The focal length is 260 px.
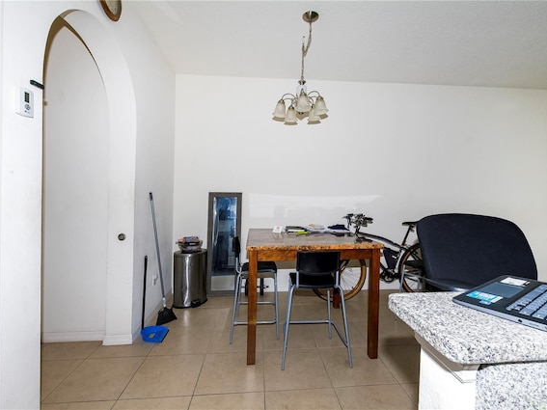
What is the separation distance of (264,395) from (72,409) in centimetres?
119

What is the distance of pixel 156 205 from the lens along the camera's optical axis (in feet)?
9.58

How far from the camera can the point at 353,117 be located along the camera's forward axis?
3.65m

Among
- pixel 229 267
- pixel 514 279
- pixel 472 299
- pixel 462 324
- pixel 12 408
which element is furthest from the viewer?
pixel 229 267

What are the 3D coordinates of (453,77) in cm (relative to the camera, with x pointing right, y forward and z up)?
(239, 341, 169)

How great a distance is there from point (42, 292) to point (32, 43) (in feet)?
6.58

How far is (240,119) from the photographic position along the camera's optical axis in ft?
11.8

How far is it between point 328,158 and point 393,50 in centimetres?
143

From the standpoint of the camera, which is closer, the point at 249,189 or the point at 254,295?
the point at 254,295

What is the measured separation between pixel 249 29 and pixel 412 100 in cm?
248

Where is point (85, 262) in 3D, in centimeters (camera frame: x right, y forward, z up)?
(-163, 237, -50)

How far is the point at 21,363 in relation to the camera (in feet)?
4.32

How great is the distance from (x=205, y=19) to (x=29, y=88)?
167cm

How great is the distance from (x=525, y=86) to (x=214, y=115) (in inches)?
173

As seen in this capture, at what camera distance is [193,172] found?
3612 millimetres

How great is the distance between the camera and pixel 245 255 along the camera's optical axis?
3641 millimetres

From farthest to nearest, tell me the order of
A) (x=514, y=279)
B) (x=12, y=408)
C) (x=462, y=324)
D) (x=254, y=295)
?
(x=254, y=295) > (x=12, y=408) > (x=514, y=279) > (x=462, y=324)

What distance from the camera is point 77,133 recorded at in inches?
91.2

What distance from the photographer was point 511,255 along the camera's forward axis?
53.0 inches

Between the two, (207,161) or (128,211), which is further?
(207,161)

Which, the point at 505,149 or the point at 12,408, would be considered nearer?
the point at 12,408

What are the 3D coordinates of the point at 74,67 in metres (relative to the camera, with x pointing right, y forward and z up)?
(-1.68, 2.30, 1.17)

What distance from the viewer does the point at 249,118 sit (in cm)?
360
